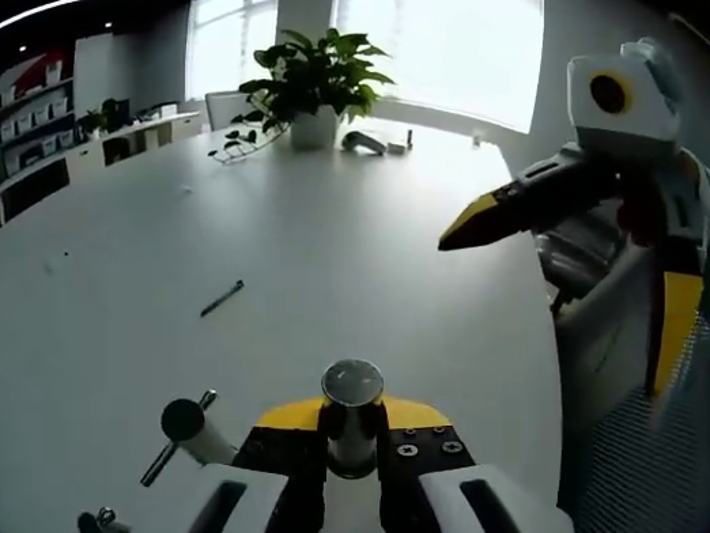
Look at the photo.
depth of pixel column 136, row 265 approx. 10.0 inches
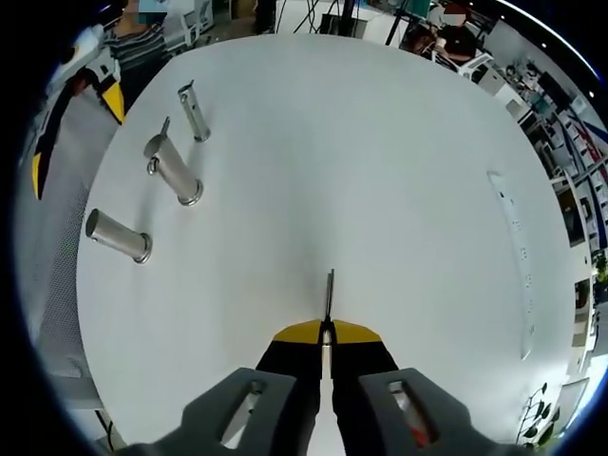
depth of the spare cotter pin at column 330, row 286 approx. 5.4 inches
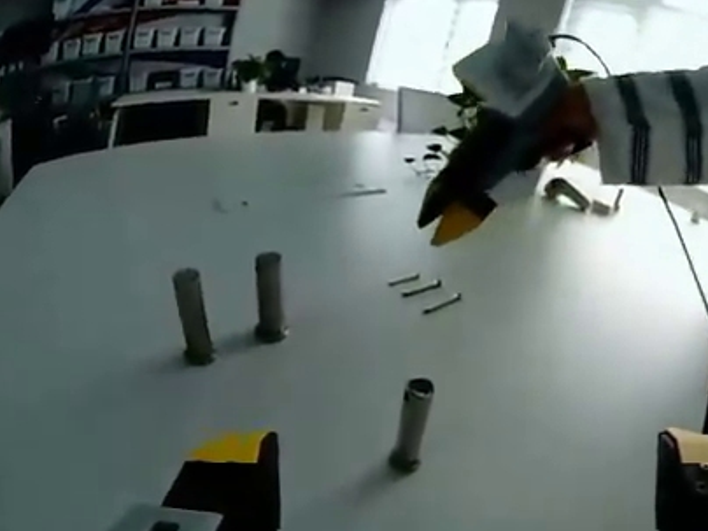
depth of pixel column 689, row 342 approx. 11.7 inches
